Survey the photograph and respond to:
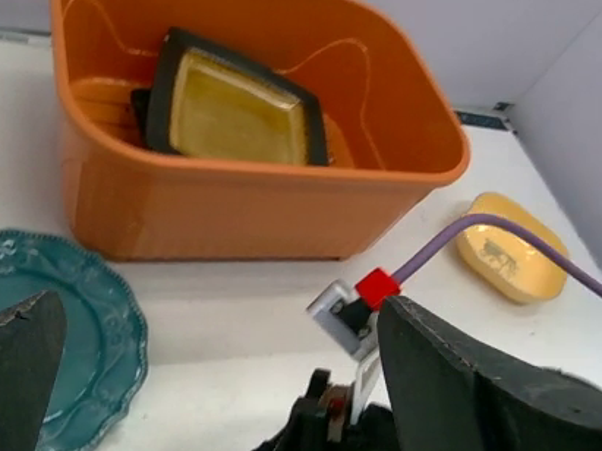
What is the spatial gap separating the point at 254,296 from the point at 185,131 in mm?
175

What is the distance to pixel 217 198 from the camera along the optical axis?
0.453 m

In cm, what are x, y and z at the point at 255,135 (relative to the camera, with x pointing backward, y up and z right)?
(-60.9, 9.5, -4.9)

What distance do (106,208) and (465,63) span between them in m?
0.681

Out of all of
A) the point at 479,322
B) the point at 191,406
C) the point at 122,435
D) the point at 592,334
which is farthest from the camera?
the point at 592,334

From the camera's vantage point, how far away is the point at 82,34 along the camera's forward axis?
1.845 ft

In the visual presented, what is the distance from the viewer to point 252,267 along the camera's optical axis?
1.928ft

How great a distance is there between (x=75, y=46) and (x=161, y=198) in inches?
9.15

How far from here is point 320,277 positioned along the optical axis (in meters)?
0.617

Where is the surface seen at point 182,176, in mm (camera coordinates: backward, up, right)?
(-411, 35, -86)

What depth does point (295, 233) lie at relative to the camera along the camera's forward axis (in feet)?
1.789

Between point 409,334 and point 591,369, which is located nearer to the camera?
point 409,334

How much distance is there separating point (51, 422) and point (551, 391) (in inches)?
16.03

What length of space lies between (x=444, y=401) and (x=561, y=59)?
1.004 meters

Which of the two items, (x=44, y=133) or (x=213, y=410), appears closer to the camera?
(x=213, y=410)

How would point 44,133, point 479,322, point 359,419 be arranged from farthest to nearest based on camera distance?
point 479,322, point 44,133, point 359,419

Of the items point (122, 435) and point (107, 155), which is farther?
point (122, 435)

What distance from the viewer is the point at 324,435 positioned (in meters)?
0.277

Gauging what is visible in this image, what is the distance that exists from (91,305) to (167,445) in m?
0.133

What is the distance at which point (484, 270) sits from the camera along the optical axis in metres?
0.709

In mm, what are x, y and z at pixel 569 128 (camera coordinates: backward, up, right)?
(-960, 154, 422)

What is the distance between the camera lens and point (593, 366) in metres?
0.710

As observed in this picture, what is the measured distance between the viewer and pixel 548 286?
2.414 feet
